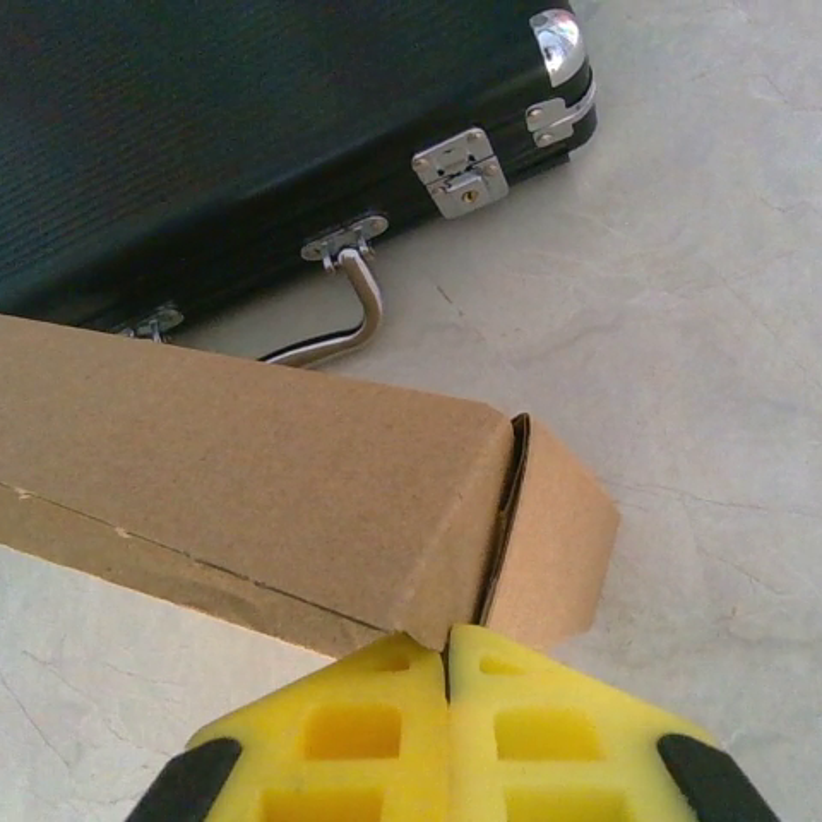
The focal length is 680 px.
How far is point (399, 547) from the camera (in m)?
0.09
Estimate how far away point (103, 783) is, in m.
0.27
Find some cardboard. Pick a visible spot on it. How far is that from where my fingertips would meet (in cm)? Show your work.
Where the fingertips would meet: pixel (448, 667), depth ~ 9.3 cm
Cardboard: pixel (314, 509), depth ~ 10.0 cm
Forward = object depth - fingertip depth = 10.0 - 9.3 = 0.7 cm
Right of the fingertips ~ -2.0 cm
Down from the fingertips ~ -2.1 cm
Distance = sqrt(forward**2 + right**2 + down**2) = sqrt(0.7**2 + (-2.0)**2 + (-2.1)**2) = 3.0 cm
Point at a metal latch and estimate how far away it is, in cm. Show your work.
Pixel: (458, 170)
Edges: (429, 190), (497, 158)
Span in the image = sqrt((497 - 429)**2 + (190 - 158)**2) = 75 px
True span ~ 2.6 cm
Distance = focal length * true span / span in the image = 680 * 2.6 / 75 = 23.6 cm
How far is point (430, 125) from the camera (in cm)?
21.9
